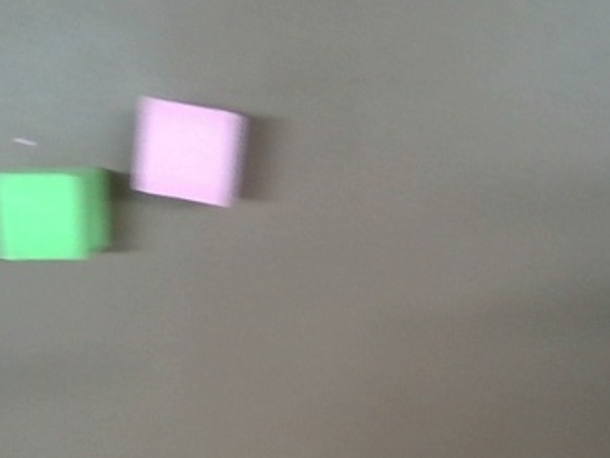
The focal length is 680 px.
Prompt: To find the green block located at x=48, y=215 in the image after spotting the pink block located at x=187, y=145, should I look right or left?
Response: left

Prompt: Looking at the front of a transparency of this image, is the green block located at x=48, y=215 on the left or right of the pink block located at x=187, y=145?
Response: left

